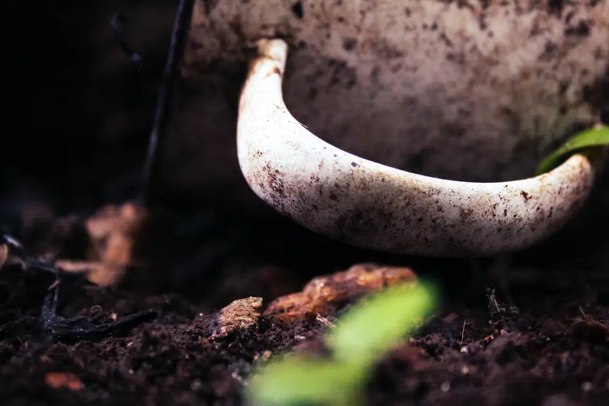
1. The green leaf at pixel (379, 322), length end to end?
2.1 cm.
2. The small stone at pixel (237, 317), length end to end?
1.4 cm.
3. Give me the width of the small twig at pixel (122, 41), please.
0.2 cm.
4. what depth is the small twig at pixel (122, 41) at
19.6 cm.
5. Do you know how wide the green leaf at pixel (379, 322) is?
0.9 cm.
